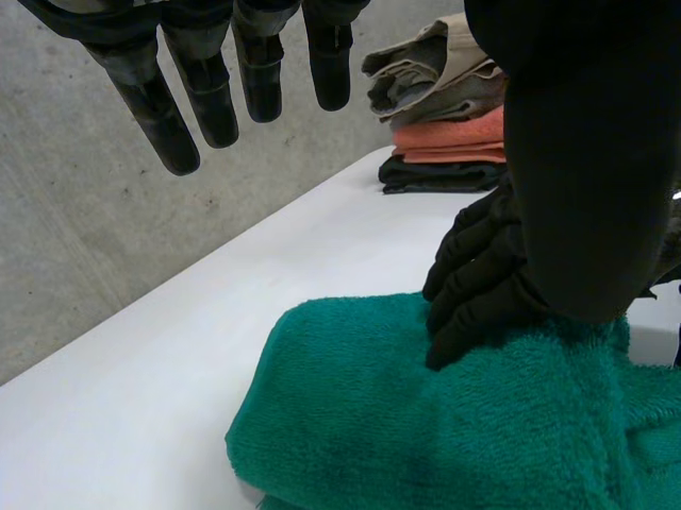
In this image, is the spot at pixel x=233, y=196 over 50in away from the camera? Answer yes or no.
no
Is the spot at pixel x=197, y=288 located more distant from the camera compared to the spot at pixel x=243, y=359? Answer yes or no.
yes
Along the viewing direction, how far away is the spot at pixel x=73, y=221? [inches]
~23.1in
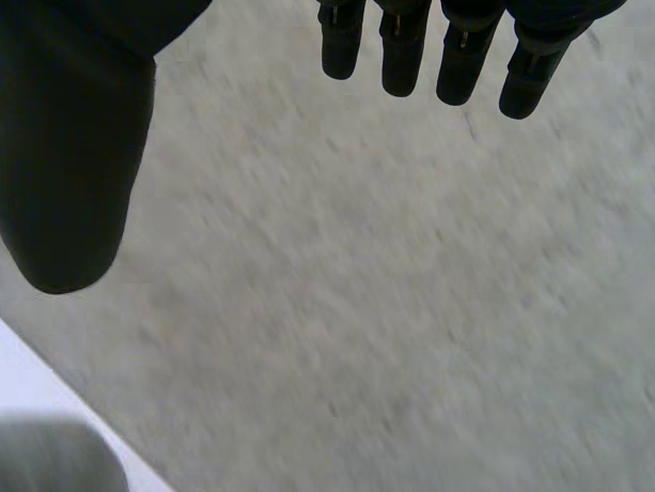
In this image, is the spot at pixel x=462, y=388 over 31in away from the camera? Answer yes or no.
no
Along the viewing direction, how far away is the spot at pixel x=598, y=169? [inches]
~22.3in
